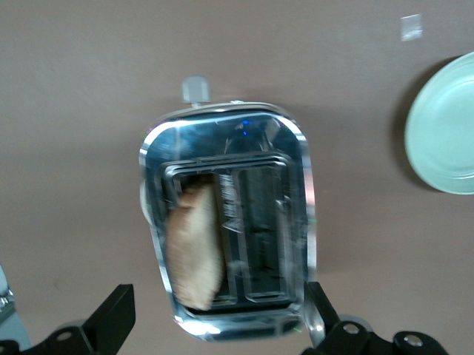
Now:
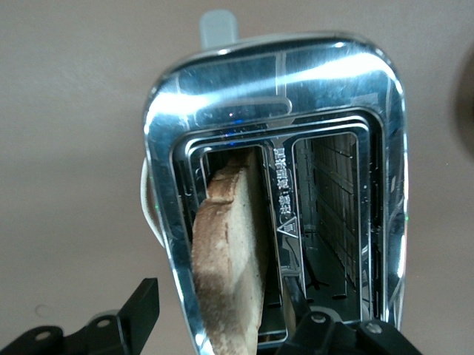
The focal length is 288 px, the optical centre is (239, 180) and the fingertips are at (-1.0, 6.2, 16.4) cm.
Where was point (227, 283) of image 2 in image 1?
[185, 256]
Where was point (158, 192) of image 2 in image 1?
[150, 199]
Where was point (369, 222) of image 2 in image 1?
[287, 224]
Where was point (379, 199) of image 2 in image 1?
[292, 210]
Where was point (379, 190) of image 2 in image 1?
[292, 204]
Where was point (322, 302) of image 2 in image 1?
[264, 280]
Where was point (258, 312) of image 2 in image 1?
[214, 281]
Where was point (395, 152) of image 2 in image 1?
[300, 180]
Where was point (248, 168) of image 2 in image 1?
[208, 187]
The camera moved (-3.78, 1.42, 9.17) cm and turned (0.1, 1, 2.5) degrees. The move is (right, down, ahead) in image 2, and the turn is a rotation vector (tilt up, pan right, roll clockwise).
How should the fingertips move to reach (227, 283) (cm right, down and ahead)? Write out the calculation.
In image 1: (185, 256)
Lens distortion: small
Without the rotation = (185, 256) rotated by (-0.1, -1, -2.5) degrees = (183, 259)
Parallax in x = 183 − 227 = -44 px
Pixels from centre = 183 − 239 = -56 px
Depth = (focal length × move right − pixels from centre × move ahead) ÷ parallax = (288 × (-3.78) − (-56) × 9.17) ÷ (-44) = (-1088.64 − (-513.52)) ÷ (-44) = -575.12 ÷ (-44) = 13.1 cm
Right of the camera = (x − centre x) × depth ÷ focal length = (227 − 239) × 13.1 ÷ 288 = -0.5 cm
Down from the camera = (y − centre y) × depth ÷ focal length = (283 − 180) × 13.1 ÷ 288 = 4.7 cm
Offset = (right, down, depth) − fingertips = (-0.5, 4.7, 13.1) − (-1.0, 6.2, 16.4) = (0.5, -1.5, -3.3) cm
If I closed now, would that point be between the fingertips? maybe
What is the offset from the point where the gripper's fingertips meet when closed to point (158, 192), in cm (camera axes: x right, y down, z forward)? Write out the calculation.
In image 1: (150, 199)
Lens distortion: small
Without the rotation = (150, 199) rotated by (-0.1, -1, -2.5) degrees = (145, 204)
Parallax in x = 145 − 158 = -13 px
Pixels from centre = 145 − 239 = -94 px
Depth = (focal length × move right − pixels from centre × move ahead) ÷ parallax = (288 × (-3.78) − (-94) × 9.17) ÷ (-13) = (-1088.64 − (-861.98)) ÷ (-13) = -226.66 ÷ (-13) = 17.4 cm
Right of the camera = (x − centre x) × depth ÷ focal length = (158 − 239) × 17.4 ÷ 288 = -4.9 cm
Down from the camera = (y − centre y) × depth ÷ focal length = (192 − 180) × 17.4 ÷ 288 = 0.7 cm
Offset = (right, down, depth) − fingertips = (-4.9, 0.7, 17.4) − (-1.0, 6.2, 16.4) = (-3.9, -5.5, 1.0) cm
If I closed now, would that point be between the fingertips? no
